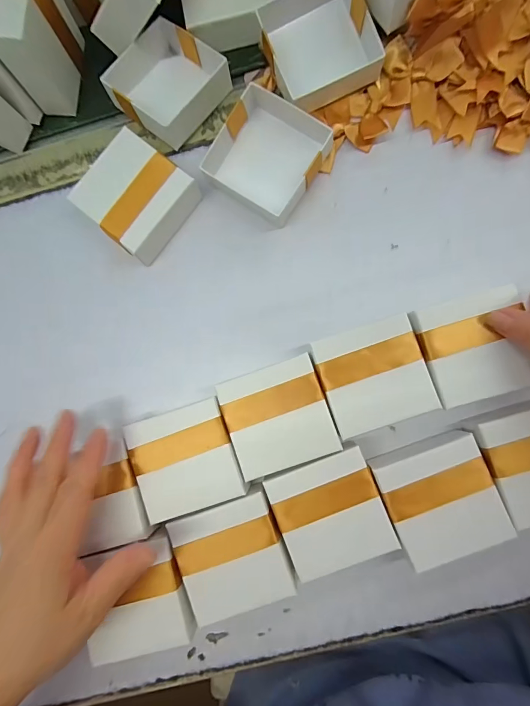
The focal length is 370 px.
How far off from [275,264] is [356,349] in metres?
0.092

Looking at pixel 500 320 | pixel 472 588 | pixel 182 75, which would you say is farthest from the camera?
pixel 182 75

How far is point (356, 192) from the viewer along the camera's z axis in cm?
28.5

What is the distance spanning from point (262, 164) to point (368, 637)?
35.1cm

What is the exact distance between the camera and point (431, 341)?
0.823ft

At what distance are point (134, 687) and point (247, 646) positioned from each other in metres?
0.089

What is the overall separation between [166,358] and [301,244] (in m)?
0.140

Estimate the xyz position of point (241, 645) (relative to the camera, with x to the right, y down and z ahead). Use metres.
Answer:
(-0.017, 0.213, 0.269)

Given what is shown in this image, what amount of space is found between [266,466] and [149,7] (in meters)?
0.323

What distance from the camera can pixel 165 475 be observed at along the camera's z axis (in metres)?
0.256

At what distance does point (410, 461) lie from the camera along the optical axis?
0.248 m

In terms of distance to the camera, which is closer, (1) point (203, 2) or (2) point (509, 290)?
(2) point (509, 290)

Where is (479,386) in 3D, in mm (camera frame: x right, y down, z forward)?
(141, 22, 242)

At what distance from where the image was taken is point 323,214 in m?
0.285

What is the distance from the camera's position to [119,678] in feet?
0.899

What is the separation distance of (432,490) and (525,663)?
161mm

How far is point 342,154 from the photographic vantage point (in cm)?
28.5

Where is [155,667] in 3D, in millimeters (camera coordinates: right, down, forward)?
(-81, 233, 273)

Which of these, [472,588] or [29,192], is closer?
[472,588]

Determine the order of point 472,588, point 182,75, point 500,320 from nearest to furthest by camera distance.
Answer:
point 500,320 → point 472,588 → point 182,75

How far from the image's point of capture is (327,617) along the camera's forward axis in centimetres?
26.5

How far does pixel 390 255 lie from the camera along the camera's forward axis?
11.03 inches

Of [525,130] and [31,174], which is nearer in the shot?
[525,130]
